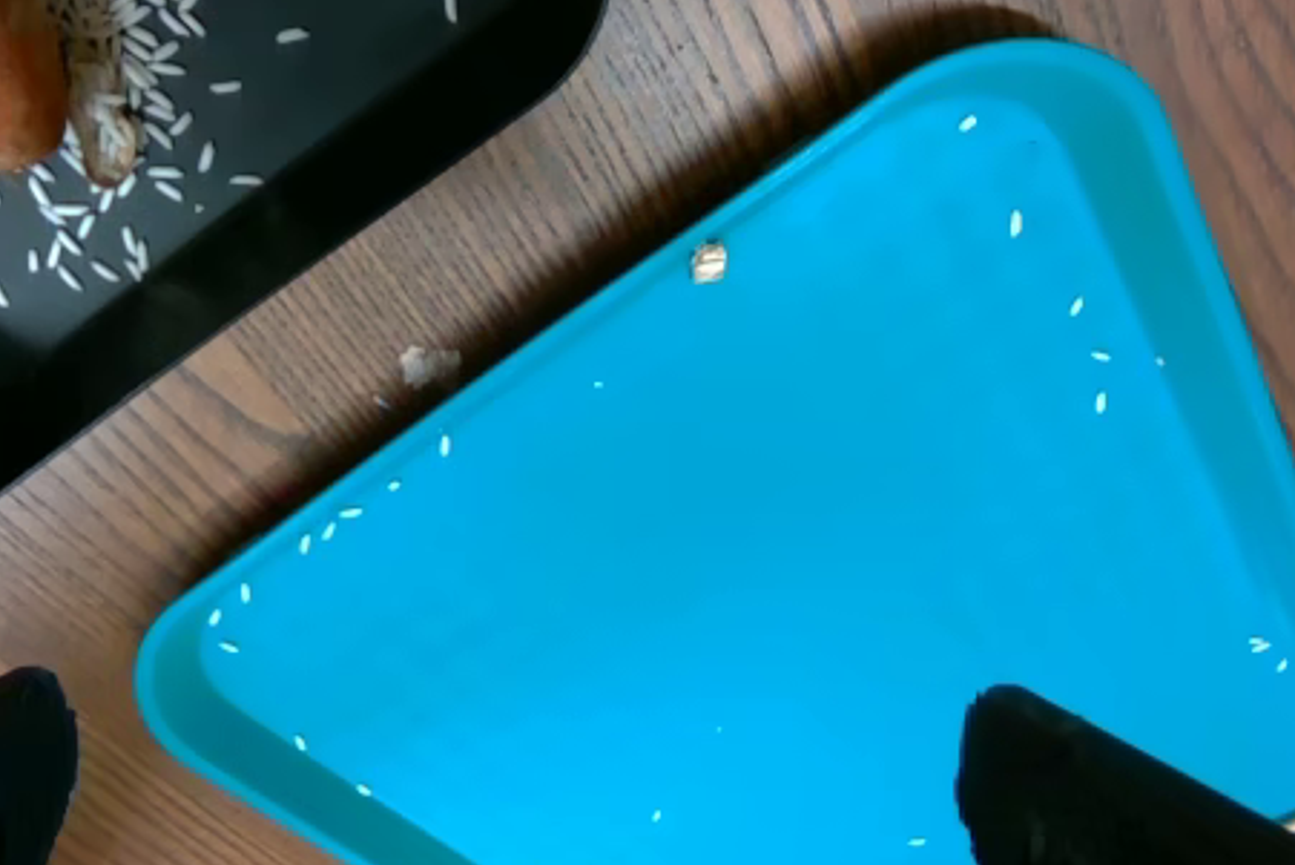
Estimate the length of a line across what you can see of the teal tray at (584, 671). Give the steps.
True size ~ 31.4 cm
Edges: (237, 792), (1272, 412)
Size in pixels = sqrt((1272 - 237)**2 + (792 - 412)**2) = 1103 px
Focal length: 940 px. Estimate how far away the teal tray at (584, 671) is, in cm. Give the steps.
Distance = focal length * true size / size in pixels = 940 * 31.4 / 1103 = 26.8 cm
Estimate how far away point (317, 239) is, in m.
0.19
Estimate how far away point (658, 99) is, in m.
0.21
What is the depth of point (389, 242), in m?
0.22
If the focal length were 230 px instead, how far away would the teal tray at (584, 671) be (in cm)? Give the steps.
Distance = focal length * true size / size in pixels = 230 * 31.4 / 1103 = 6.5 cm
